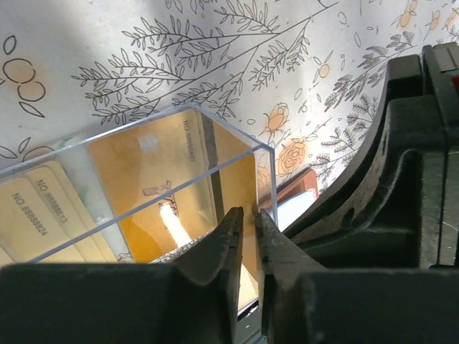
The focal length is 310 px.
Prompt: Left/right offset of the card near [23, 227] with respect to the end effector? Answer in a sentence.
Response: Measured left/right from the fingertips, the card near [23, 227] sits 4 inches to the left.

Prompt: Checking: how far is the card near [23, 227] from my camera right now? Answer in a sentence.
Response: The camera sees the card near [23, 227] at a depth of 5 inches.

